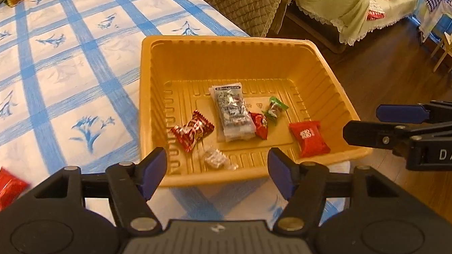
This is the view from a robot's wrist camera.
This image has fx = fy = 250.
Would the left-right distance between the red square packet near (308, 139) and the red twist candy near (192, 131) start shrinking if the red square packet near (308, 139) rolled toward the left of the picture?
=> Yes
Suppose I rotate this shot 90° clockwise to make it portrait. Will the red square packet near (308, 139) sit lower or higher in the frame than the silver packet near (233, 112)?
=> Lower
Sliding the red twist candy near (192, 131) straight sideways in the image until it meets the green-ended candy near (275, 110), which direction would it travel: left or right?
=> Right
